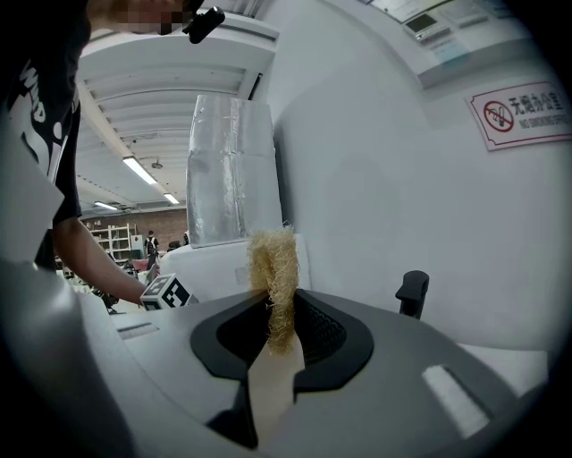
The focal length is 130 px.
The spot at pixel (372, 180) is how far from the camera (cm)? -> 29.8 cm.
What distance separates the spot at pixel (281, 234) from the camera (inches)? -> Approximately 4.2 in.
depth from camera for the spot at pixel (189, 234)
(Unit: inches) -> It's roughly 15.2 in from the lens.
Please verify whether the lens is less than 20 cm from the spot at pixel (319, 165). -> No.
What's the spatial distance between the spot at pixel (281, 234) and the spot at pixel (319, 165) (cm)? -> Approximately 41.4 cm.
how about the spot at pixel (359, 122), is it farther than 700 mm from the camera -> No.
